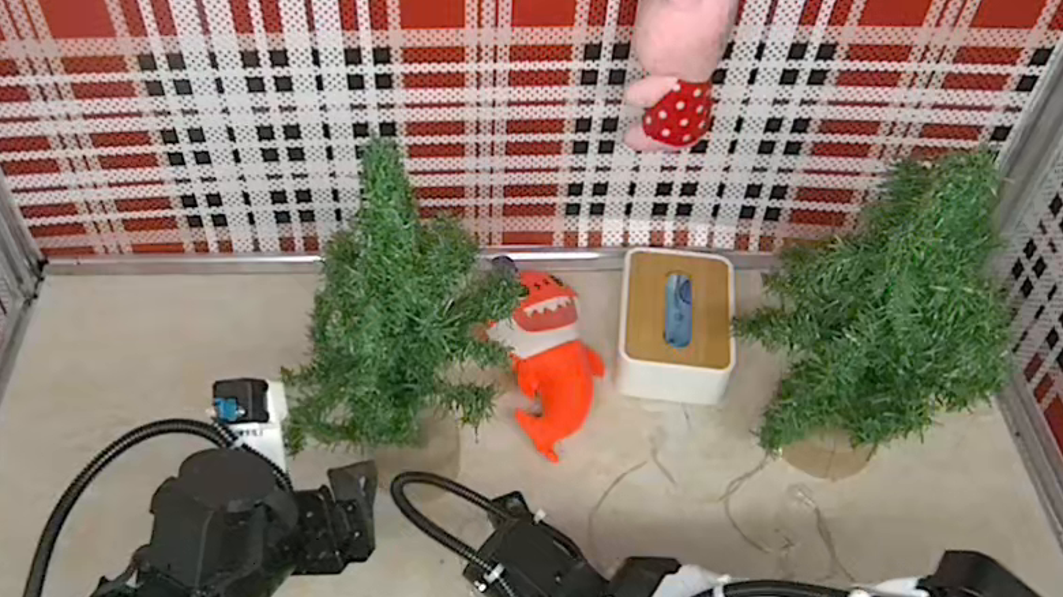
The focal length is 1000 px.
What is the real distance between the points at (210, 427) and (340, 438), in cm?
23.0
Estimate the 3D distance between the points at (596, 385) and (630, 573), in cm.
42.8
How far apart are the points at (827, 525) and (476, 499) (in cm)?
40.8
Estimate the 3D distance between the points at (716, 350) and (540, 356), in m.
0.188
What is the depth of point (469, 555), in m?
0.697
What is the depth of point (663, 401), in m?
1.092
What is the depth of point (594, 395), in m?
1.086
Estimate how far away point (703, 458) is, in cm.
105.1
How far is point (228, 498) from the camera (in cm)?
56.8
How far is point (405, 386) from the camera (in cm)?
91.1
